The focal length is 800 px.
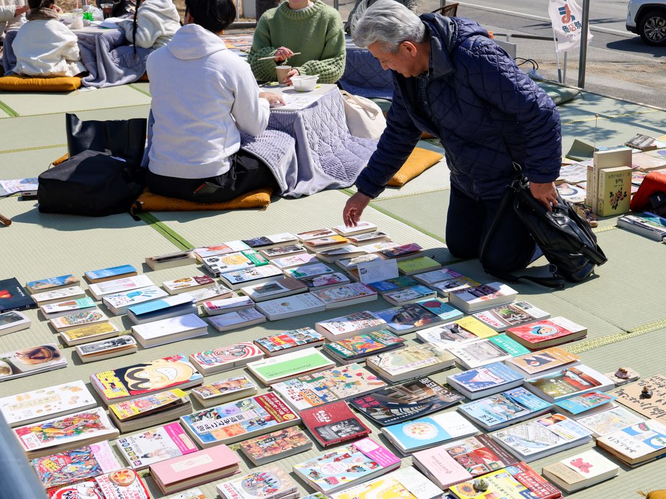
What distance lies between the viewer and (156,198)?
407 cm

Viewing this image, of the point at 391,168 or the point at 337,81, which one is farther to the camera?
the point at 337,81

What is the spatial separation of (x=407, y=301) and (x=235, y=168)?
1.40 metres

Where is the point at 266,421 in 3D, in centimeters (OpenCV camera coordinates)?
(-19, 50, 232)

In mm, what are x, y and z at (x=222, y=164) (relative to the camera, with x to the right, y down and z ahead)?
(-543, -419, 3943)

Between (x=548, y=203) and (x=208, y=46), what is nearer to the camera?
(x=548, y=203)

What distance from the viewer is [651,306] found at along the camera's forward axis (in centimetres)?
302

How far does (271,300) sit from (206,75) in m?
1.25

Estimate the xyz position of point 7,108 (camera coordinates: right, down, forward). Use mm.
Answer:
(-2544, -1099, 6283)

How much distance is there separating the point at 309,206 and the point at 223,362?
1.72m

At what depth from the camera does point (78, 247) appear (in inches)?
144

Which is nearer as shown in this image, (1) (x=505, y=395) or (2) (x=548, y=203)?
(1) (x=505, y=395)

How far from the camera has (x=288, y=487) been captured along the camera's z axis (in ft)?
6.59

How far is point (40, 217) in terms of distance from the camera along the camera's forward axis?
13.2 feet

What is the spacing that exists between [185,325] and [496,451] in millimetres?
1226

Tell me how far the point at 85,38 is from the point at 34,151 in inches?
96.2

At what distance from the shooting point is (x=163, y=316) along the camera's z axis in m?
2.97

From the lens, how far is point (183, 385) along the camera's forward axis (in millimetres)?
2508

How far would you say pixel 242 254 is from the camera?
11.6 ft

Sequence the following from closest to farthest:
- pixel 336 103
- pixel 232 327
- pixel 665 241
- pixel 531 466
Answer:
pixel 531 466, pixel 232 327, pixel 665 241, pixel 336 103

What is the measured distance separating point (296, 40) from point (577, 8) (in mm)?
2657

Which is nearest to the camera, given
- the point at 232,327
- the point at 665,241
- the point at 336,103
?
the point at 232,327

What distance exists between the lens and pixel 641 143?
494 cm
